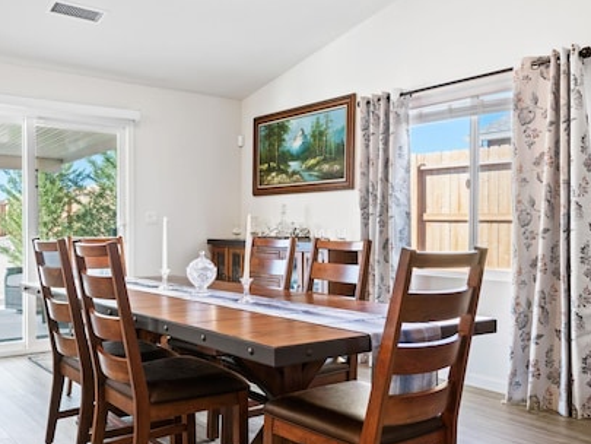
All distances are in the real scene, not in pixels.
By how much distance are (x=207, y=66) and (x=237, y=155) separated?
3.75 ft

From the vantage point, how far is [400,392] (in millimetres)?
1758

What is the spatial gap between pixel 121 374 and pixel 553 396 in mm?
2629

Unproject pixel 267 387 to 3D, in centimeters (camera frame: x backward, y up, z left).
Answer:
(-221, -64, 11)

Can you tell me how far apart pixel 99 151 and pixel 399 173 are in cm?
267

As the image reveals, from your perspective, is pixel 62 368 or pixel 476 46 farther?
pixel 476 46

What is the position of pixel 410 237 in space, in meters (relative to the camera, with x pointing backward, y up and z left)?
(-4.47, -0.12, -0.87)

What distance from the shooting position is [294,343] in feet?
5.48

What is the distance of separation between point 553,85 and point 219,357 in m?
2.47

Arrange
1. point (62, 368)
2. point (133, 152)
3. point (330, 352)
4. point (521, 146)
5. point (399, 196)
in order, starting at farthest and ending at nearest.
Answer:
1. point (133, 152)
2. point (399, 196)
3. point (521, 146)
4. point (62, 368)
5. point (330, 352)

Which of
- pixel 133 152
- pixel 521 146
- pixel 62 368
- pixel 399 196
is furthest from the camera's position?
pixel 133 152

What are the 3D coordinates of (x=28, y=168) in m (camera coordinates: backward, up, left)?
(-4.68, 0.45, 2.25)

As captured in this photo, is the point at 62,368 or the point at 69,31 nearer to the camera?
the point at 62,368

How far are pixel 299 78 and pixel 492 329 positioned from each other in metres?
3.76

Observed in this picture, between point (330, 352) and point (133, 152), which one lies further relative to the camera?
point (133, 152)

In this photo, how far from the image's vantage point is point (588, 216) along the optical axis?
11.1 ft

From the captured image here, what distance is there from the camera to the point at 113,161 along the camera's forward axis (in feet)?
17.1

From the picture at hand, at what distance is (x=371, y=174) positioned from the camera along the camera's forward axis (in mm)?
4578

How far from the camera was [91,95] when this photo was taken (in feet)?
16.4

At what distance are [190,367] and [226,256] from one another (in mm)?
3223

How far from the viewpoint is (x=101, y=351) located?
219cm

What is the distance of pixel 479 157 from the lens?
13.8 ft

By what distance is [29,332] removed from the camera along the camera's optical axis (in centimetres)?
467
